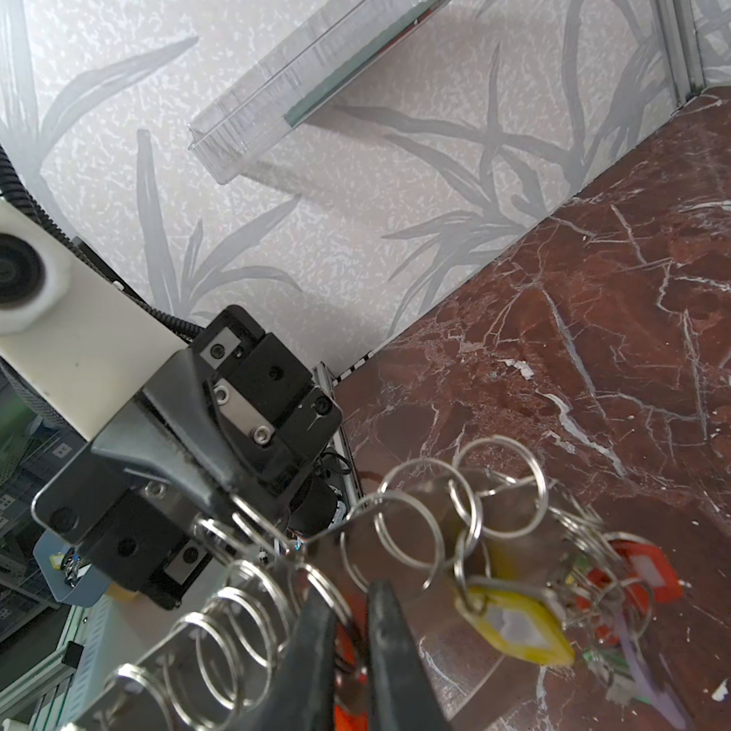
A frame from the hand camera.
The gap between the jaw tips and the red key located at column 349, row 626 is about 0.01 m.
